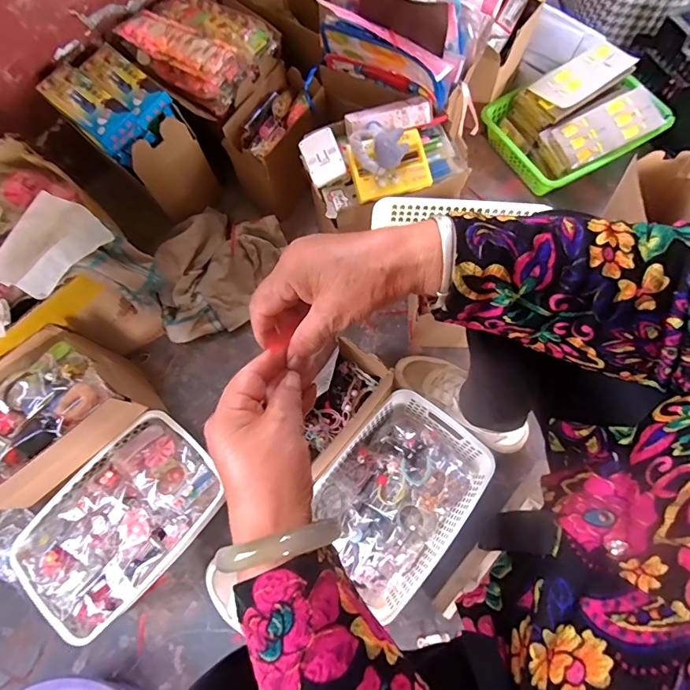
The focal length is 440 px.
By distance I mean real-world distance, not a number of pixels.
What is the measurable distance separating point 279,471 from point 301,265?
0.411ft

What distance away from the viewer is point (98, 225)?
638 millimetres

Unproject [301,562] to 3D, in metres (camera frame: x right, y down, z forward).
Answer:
(-0.024, 0.119, 0.243)

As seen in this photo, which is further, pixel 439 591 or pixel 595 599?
pixel 439 591

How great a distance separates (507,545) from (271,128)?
2.600ft

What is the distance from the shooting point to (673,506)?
21.7cm

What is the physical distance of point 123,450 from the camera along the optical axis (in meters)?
0.700

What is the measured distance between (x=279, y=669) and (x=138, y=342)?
2.257 ft

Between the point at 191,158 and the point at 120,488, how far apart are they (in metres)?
0.593

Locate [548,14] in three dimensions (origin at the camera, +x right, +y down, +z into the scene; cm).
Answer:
(46.4, -75.4, 101.0)

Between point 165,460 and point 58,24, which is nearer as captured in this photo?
point 165,460

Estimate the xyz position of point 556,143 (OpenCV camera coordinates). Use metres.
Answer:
(0.409, -0.389, 0.857)

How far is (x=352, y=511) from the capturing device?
67.6 cm

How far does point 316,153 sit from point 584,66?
60.6 cm

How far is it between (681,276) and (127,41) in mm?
933

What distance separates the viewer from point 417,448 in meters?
0.694

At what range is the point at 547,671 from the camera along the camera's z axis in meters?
0.221

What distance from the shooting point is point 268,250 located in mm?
850

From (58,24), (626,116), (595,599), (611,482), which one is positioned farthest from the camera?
(626,116)

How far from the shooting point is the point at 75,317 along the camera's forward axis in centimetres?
65.7

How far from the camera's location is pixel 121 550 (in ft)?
2.095

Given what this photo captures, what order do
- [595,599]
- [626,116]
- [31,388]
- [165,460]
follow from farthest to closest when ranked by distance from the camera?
[626,116] > [165,460] > [31,388] > [595,599]

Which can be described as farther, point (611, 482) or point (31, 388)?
point (31, 388)
